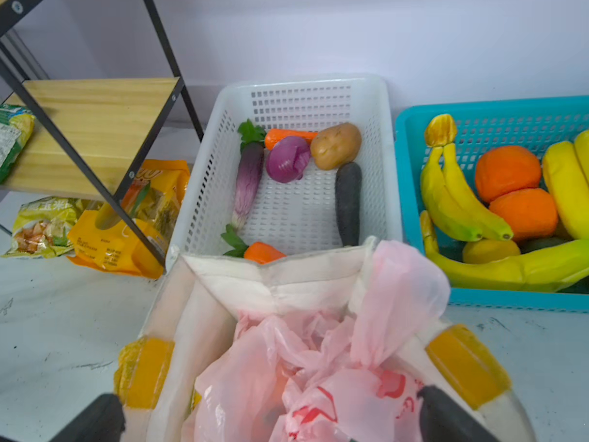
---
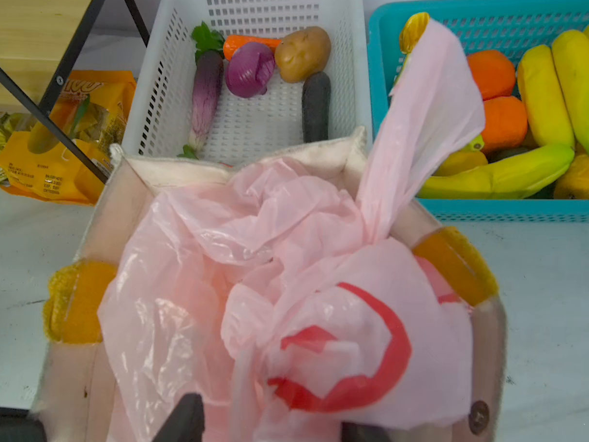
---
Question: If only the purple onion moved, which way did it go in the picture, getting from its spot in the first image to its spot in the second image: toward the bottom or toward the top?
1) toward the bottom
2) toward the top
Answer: 2) toward the top

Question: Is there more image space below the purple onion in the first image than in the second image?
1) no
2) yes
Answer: 1) no

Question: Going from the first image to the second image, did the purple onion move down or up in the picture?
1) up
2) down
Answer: 1) up

